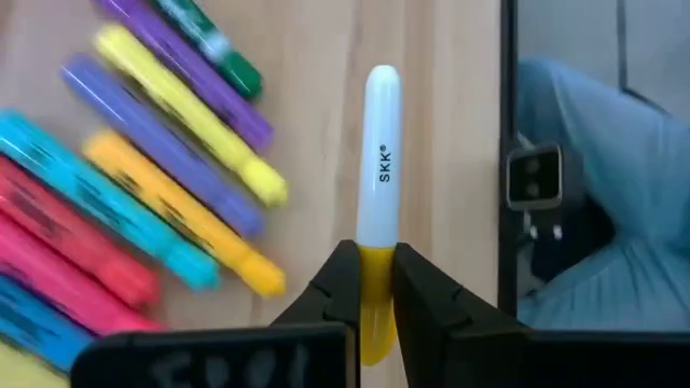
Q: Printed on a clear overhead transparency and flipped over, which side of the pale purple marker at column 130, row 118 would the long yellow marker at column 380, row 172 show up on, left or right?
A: left
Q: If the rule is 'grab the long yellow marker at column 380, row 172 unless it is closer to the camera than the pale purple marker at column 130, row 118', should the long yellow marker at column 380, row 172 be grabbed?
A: no
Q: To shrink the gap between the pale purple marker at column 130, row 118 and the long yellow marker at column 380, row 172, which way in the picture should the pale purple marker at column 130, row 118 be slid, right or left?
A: right
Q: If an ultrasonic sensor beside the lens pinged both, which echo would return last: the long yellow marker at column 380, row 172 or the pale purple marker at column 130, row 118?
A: the pale purple marker
